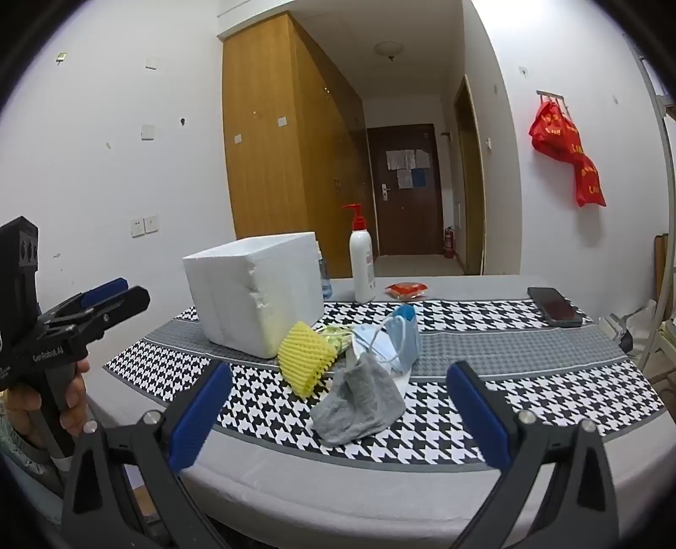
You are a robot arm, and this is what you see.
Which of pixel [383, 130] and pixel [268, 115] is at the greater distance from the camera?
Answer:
Pixel [383, 130].
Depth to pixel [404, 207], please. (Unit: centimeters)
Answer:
373.2 centimeters.
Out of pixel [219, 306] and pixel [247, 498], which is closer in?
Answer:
Pixel [247, 498].
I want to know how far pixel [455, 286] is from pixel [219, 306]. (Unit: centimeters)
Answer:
49.1 centimeters.
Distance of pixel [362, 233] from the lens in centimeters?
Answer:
49.9 centimeters.
